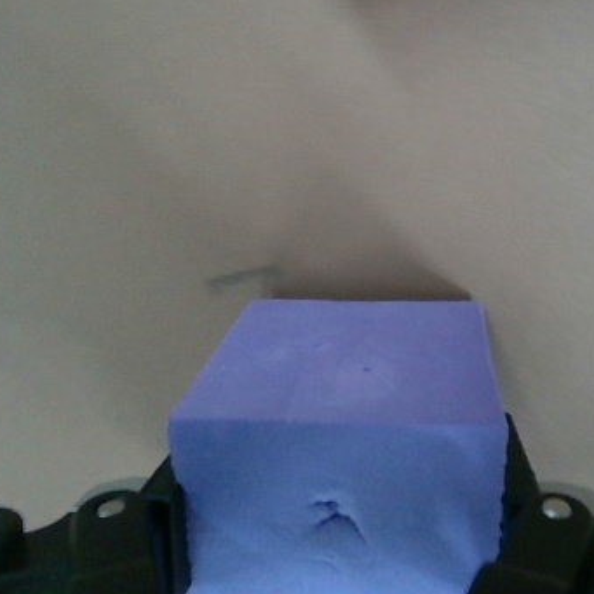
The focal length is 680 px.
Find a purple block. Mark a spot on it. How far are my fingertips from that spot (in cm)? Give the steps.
Where the fingertips would meet: at (355, 468), depth: about 16.4 cm
Purple block: at (340, 432), depth: about 11.5 cm
Forward = object depth - fingertip depth = 11.5 - 16.4 = -4.9 cm
Right of the fingertips: about 0.1 cm
Down from the fingertips: about -2.5 cm
Distance = sqrt(forward^2 + right^2 + down^2) = sqrt((-4.9)^2 + 0.1^2 + (-2.5)^2) = 5.5 cm
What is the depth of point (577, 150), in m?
0.166
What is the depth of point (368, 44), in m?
0.163
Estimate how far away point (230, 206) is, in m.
0.172
